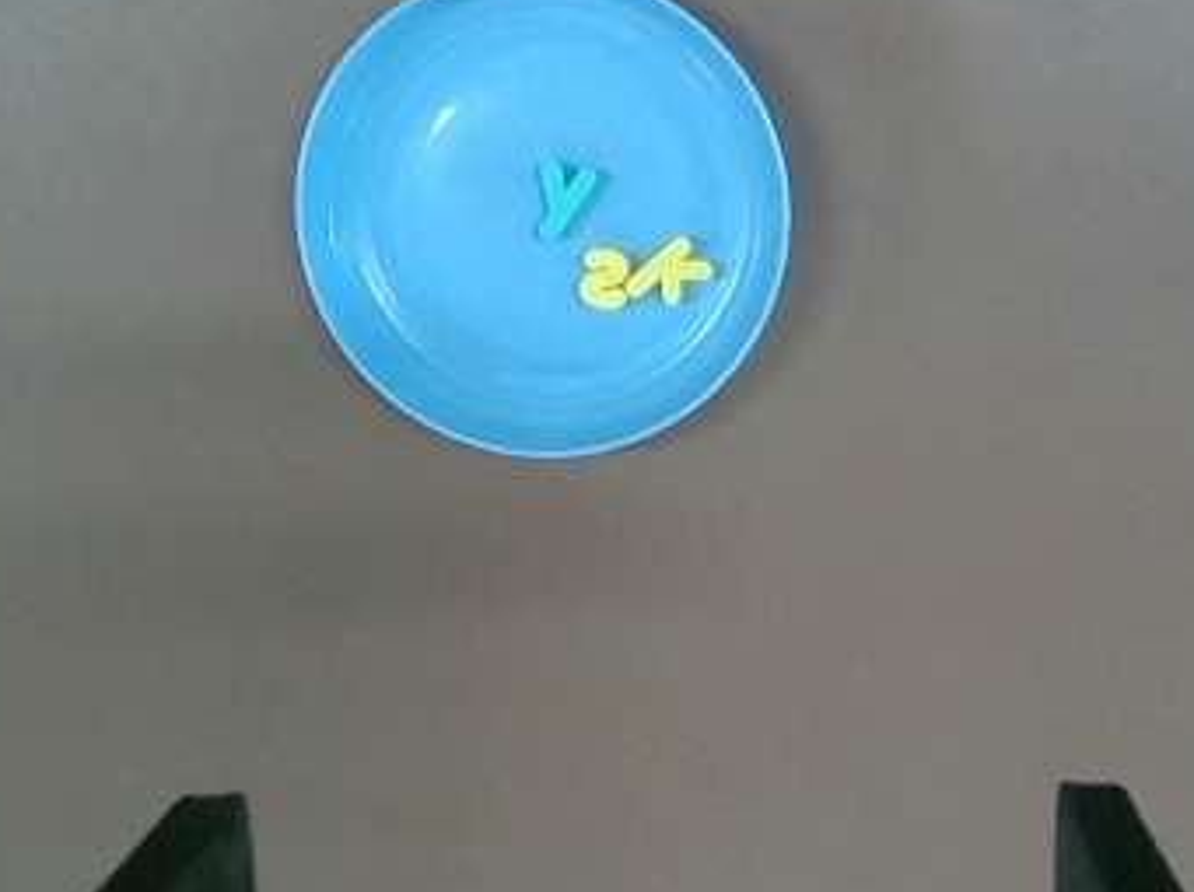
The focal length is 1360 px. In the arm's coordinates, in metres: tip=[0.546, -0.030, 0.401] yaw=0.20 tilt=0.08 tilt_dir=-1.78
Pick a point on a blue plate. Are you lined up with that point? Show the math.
Blue plate: at (519, 68)
Going straight down, the gripper lands at: (751, 301)
Gap right in the picture: about -0.093 m
Gap up in the picture: about 0.094 m
Picture right, in the arm's axes = (cos(yaw), sin(yaw)) = (cos(0.20), sin(0.20)) = (0.980, 0.199)
Picture up, in the arm's axes = (-sin(yaw), cos(yaw)) = (-0.199, 0.980)
Move = gap right * picture right + gap up * picture up = -0.093 * (0.980, 0.199) + 0.094 * (-0.199, 0.980) = (-0.110, 0.074) m
New position = tip + move = (0.546, -0.030) + (-0.110, 0.074) = (0.436, 0.044) m
Length of the move = sqrt((-0.110)^2 + 0.074^2) = 0.133 m
Lined up (within 0.02 m)? 0.133 >= 0.02, so no
